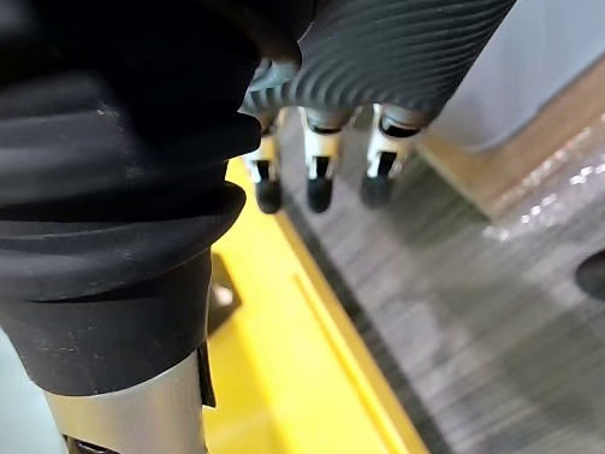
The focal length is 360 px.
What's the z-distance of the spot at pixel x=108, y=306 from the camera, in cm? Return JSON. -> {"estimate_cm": 5.8}
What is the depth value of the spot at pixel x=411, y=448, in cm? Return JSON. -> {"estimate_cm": 40.2}
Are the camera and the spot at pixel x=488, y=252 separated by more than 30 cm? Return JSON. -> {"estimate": true}
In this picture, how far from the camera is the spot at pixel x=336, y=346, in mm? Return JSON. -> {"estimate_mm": 445}
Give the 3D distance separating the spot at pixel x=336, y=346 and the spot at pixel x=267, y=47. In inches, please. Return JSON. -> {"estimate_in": 16.6}
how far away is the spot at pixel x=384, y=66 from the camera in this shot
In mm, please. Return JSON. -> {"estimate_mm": 100}
